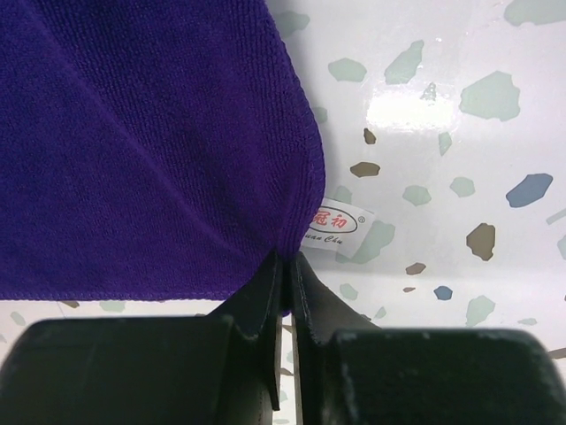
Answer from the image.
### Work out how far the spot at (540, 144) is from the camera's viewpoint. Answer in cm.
11.6cm

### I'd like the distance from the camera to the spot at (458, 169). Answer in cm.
12.3cm

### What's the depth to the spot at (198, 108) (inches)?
4.6in

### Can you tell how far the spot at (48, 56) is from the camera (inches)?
4.3in

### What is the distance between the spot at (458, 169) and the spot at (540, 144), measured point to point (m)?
0.027m

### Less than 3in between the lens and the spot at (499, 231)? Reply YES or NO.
NO

